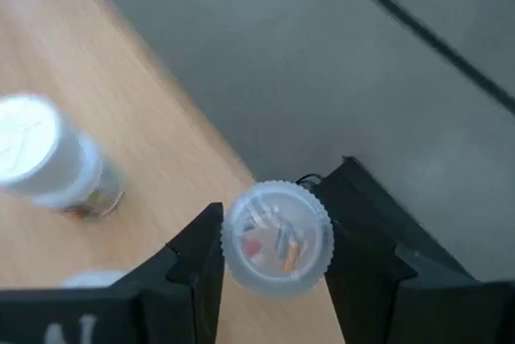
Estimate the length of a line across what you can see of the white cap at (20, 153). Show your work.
Physical size ~ 3.4 cm
Opposite edges: (11, 190), (35, 95)
Apparent size = sqrt((35 - 11)**2 + (190 - 95)**2) = 98 px
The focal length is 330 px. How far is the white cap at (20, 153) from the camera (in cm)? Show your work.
Depth = focal length * physical size / apparent size = 330 * 3.4 / 98 = 11.4 cm
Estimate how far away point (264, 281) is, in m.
0.090
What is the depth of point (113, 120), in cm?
17.7
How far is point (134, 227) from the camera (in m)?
0.155
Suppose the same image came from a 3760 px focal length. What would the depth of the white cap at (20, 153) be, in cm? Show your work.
Depth = focal length * physical size / apparent size = 3760 * 3.4 / 98 = 130.4 cm
